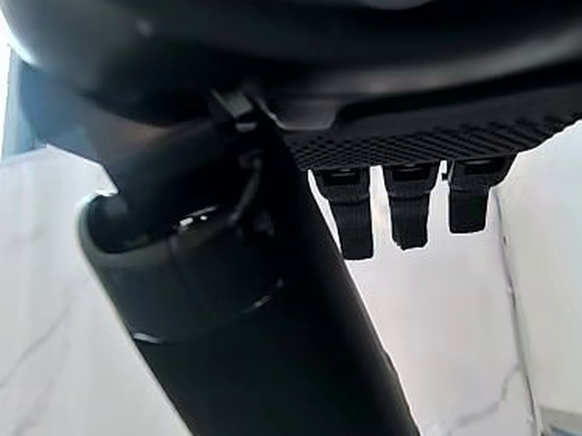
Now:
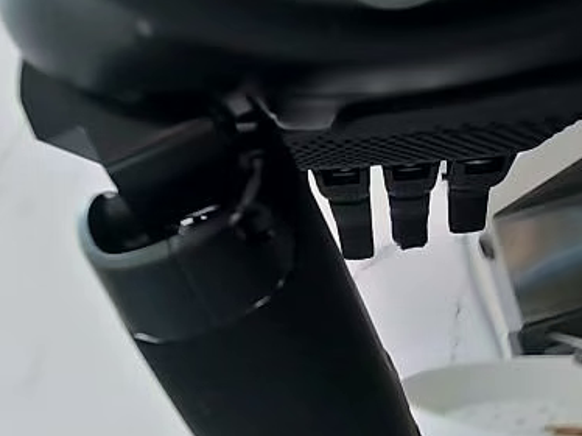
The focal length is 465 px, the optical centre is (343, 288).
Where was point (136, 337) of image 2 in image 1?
on the gripper
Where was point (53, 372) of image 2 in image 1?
out of view
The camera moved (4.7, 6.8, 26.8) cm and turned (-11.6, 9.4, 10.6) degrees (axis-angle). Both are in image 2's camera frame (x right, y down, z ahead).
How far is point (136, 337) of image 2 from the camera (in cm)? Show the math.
Same point in image 1: it moves with the camera, so can't triangulate
Depth by eye ≈ 6.0 cm
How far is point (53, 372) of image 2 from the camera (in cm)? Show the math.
Same point in image 1: out of view, so can't triangulate
Depth by eye ≈ 58.0 cm
